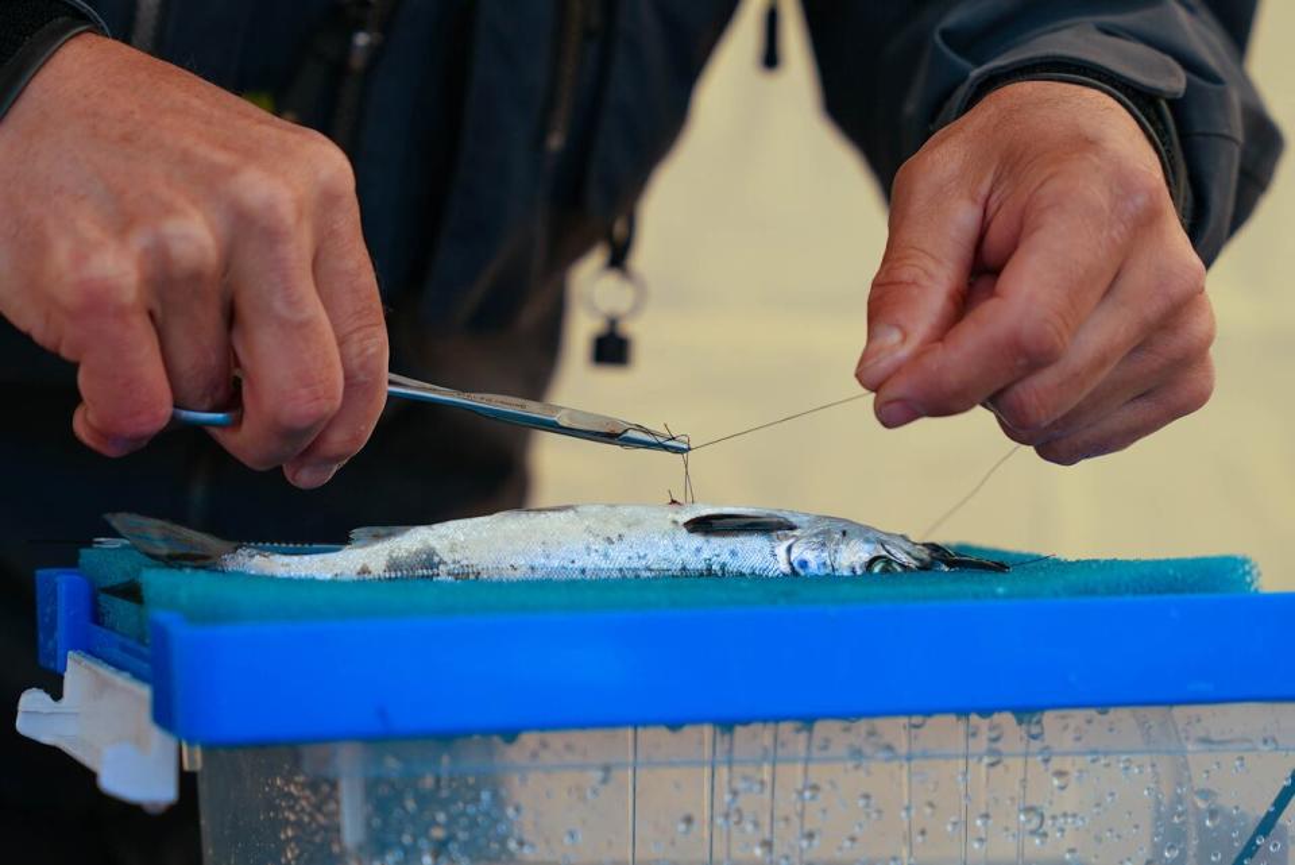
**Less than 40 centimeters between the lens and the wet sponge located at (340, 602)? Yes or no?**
no

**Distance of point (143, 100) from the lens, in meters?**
0.622 meters

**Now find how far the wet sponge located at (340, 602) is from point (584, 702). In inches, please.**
2.6 inches

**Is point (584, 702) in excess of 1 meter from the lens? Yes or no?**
no

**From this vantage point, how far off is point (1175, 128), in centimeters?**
77.1 centimeters

